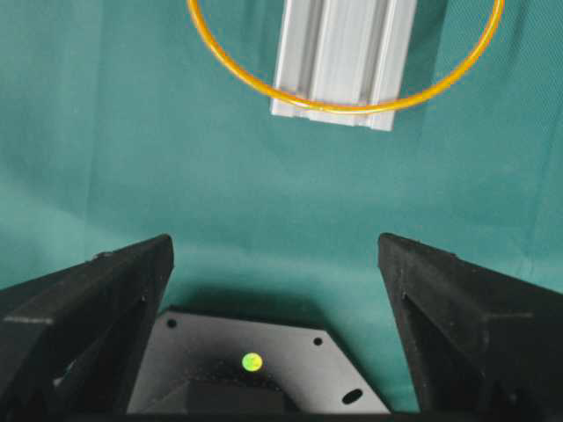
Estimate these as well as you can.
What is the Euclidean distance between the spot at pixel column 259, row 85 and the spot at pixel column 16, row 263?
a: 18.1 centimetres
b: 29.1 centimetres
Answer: a
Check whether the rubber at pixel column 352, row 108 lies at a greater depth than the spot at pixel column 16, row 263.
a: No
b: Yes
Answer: a
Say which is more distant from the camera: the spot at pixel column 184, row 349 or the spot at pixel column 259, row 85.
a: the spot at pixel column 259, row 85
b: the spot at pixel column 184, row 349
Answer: b
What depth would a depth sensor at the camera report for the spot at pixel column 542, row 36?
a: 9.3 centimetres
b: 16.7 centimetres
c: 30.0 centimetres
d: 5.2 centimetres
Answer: c
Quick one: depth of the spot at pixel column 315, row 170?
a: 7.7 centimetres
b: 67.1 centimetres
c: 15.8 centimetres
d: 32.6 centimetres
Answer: d
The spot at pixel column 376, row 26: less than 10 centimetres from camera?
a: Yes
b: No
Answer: b
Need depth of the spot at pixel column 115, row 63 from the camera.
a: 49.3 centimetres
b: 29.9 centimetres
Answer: b
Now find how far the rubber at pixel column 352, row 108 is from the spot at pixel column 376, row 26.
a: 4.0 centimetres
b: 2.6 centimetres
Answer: a
